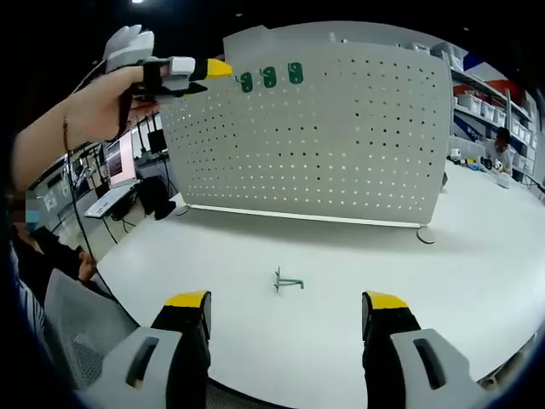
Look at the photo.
Q: Give me the range from the camera to the point at column 370, row 95. Give it in centimeters. Answer in a sentence.
A: I'd say 23.9 cm.
Q: Which is the closer of the two, the point at column 195, row 129 or the point at column 354, row 78? Tell me briefly.
A: Going with the point at column 354, row 78.
Q: What's the distance from my viewpoint to the point at column 284, row 252 in centimeters? Answer in a sentence.
A: Its depth is about 33.4 cm.
Q: For the point at column 265, row 221 and the point at column 404, row 166, how much farther from the camera is the first in centimeters? Tell me briefly.
A: 15.0 cm more distance.
Q: How far away from the viewer does the point at column 283, row 353 sit in centimeters? Tell me briefly.
A: Approximately 17.3 cm.
